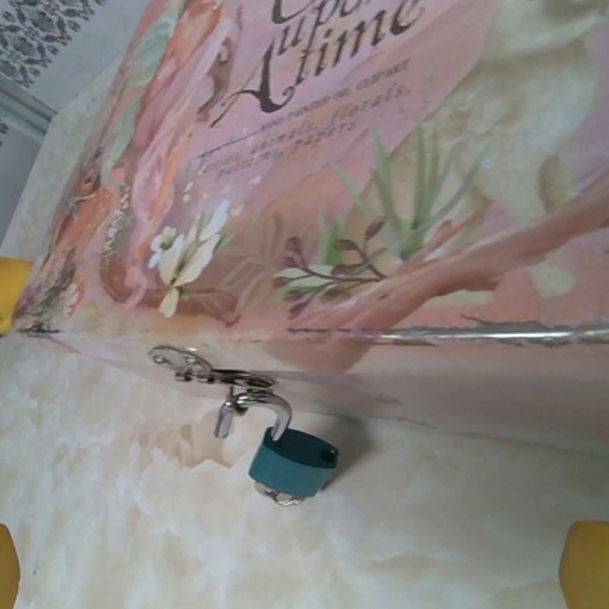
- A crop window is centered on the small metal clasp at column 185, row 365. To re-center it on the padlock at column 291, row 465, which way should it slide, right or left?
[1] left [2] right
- 2
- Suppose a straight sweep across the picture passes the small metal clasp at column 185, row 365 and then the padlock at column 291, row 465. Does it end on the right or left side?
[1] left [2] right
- 2
